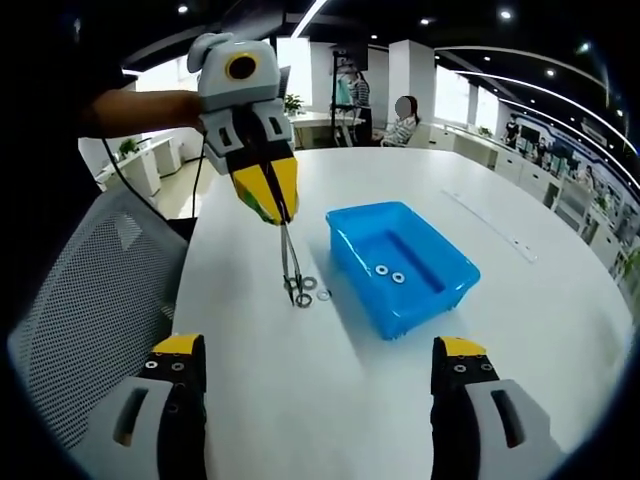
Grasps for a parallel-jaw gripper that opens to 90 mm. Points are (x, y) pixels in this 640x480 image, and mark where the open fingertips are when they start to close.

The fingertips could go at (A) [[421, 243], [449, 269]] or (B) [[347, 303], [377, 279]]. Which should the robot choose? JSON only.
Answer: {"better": "B", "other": "too_narrow"}

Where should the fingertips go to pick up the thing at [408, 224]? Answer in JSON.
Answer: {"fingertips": [[322, 259], [362, 255]]}

